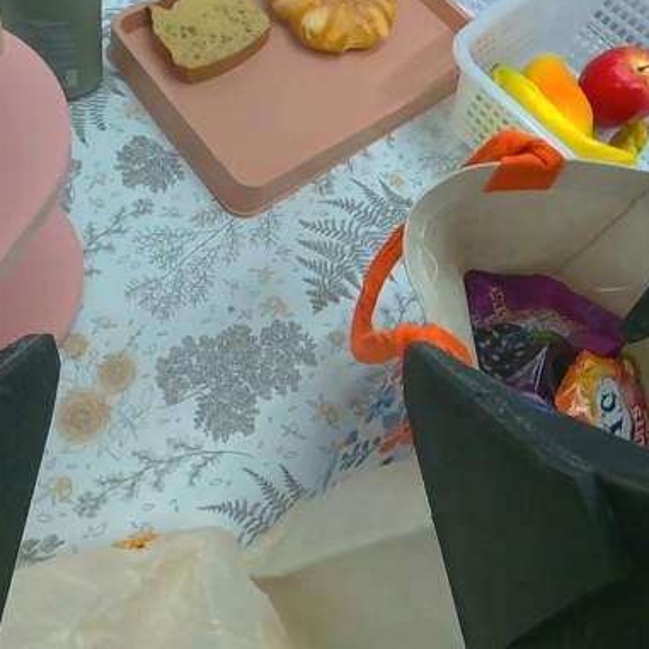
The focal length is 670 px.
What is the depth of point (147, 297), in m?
0.54
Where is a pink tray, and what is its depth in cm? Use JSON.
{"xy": [271, 123], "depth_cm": 61.8}
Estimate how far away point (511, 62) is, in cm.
67.0
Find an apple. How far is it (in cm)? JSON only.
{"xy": [624, 84], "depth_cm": 64.3}
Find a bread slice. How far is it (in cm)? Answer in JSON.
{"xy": [215, 28], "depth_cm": 62.5}
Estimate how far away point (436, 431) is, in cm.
12.4
